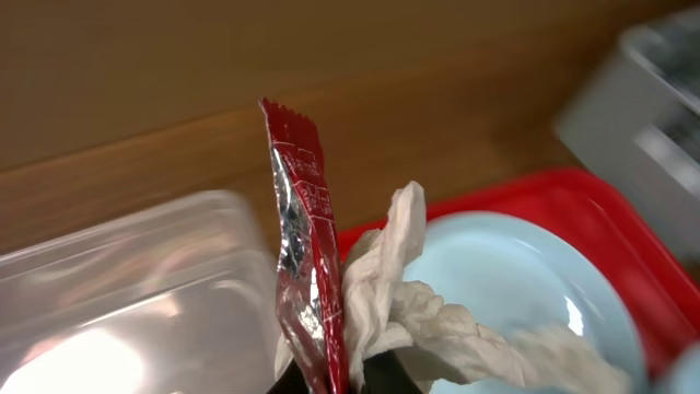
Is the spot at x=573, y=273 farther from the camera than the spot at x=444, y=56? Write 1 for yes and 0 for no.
0

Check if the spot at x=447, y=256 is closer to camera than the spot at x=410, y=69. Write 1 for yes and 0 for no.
1

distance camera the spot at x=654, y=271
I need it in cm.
27.8

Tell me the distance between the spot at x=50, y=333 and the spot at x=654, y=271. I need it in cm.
46.7

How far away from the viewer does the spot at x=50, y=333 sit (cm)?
26.2

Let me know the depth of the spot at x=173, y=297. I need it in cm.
27.5

